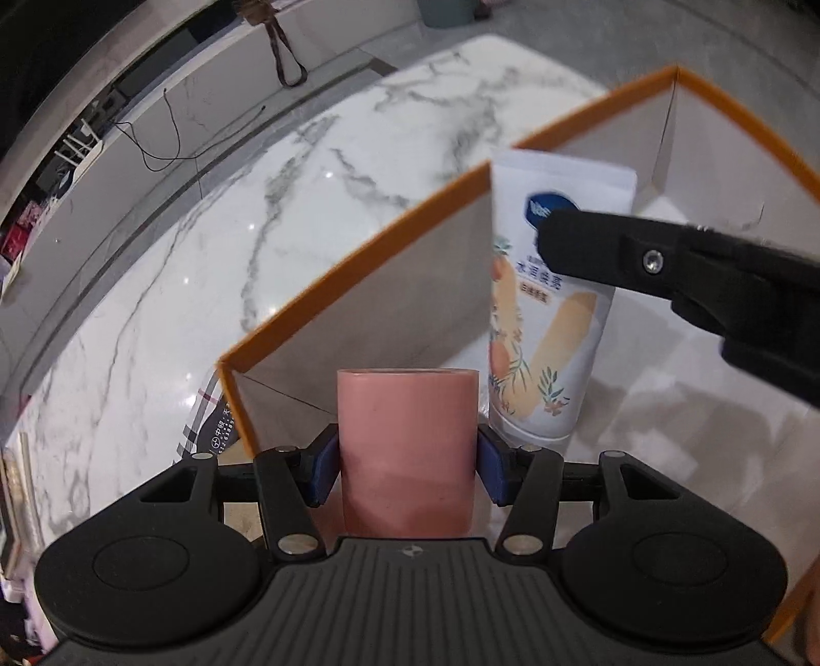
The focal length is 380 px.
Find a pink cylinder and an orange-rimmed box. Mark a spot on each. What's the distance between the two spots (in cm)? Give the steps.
Pink cylinder: at (407, 451), depth ~ 11.8 cm
Orange-rimmed box: at (358, 267), depth ~ 14.4 cm
Offset in the image plane ~ 6.6 cm
Depth offset = 14.4 - 11.8 = 2.6 cm
Straight-line distance = sqrt(offset in the image plane**2 + depth offset**2) = sqrt(6.6**2 + 2.6**2) = 7.1 cm
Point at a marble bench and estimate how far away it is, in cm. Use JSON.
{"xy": [230, 255], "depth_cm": 32.8}
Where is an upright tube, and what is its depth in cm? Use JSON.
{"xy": [551, 328], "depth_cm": 11.3}
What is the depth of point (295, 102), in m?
1.136
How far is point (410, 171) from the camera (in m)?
0.302
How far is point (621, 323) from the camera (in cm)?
21.1
